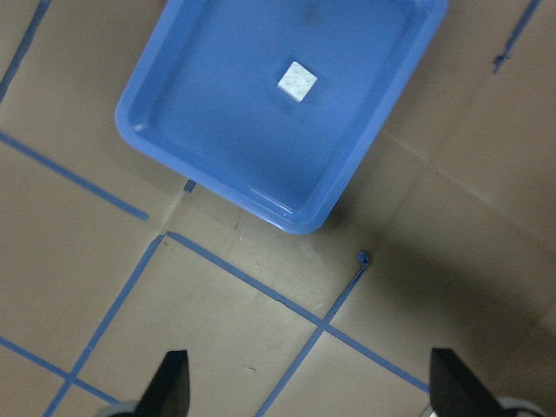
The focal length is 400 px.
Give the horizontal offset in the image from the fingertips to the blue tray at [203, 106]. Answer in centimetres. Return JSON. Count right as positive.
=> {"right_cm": -10.5}
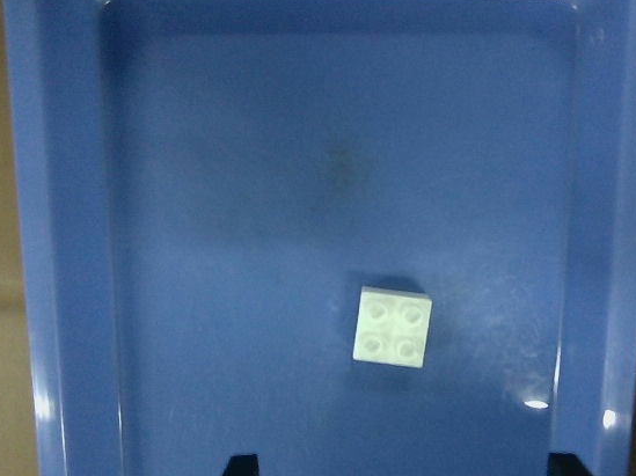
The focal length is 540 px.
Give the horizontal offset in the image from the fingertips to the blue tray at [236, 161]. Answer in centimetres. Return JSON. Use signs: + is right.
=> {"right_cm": -7.5}
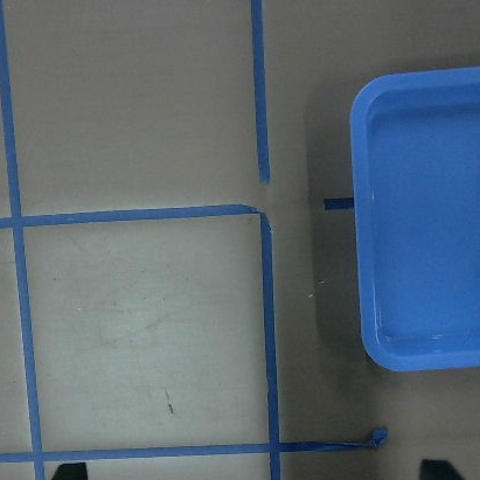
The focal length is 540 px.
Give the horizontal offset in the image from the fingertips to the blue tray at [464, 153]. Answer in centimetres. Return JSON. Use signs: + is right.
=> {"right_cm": 21.8}
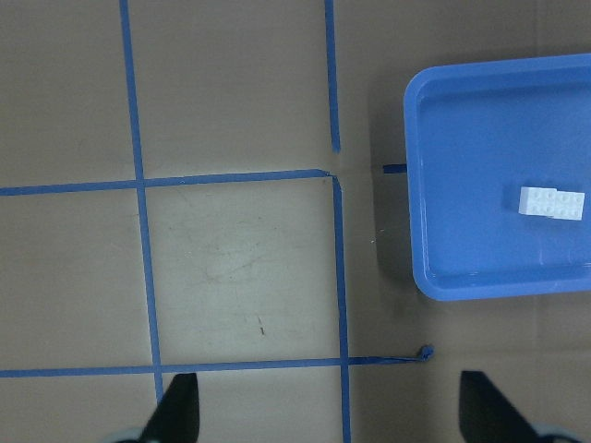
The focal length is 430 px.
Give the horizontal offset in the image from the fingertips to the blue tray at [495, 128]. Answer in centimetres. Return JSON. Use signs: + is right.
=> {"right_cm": 21.9}
